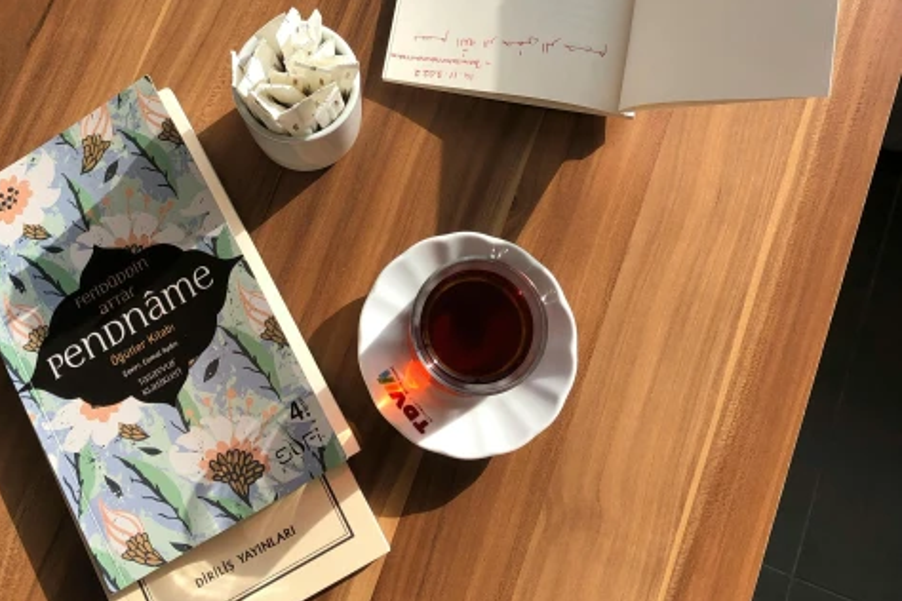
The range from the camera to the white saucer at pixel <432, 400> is 30 in.
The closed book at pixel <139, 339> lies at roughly 31 in from the camera.
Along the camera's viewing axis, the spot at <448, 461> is 31 in out.
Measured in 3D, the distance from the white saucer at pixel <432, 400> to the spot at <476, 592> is 4 in.
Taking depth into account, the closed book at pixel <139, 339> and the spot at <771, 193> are 12 in apart.
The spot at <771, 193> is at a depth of 32 in.
